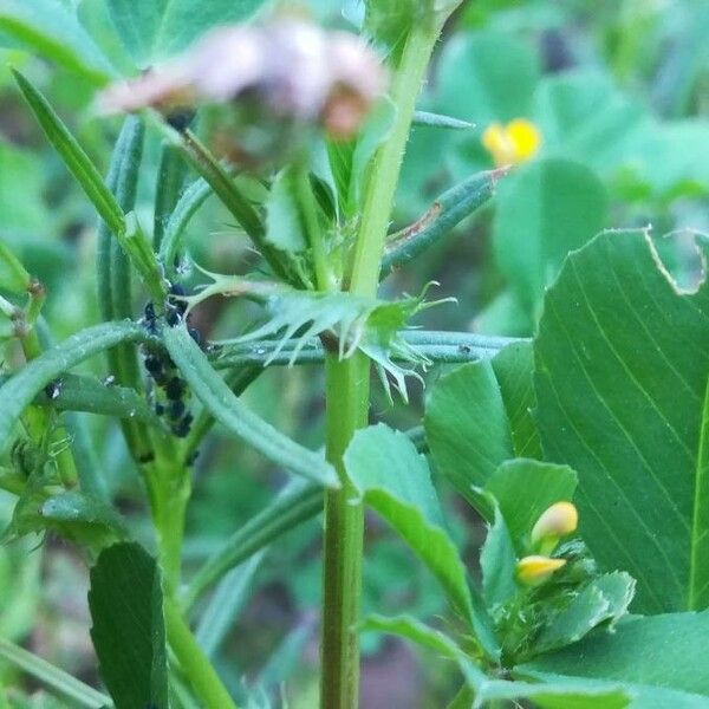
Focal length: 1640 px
What is the true length of the narrow pointed leaf at (x=414, y=514), not its size in pixels? Measure in cm. Round it. -> 2
I need the length of the serrated leaf at (x=329, y=320). Measure in cm. Round it. -> 2
Find the distance between the vertical plant stem at (x=358, y=399) and the camera. Measure in cm. Round it. -> 14
What does the broad green leaf at (x=631, y=412) measure lengthwise? Measure in cm. Round it. -> 3
i need the depth for the narrow pointed leaf at (x=414, y=514)
Measure in cm. Round it. -> 12
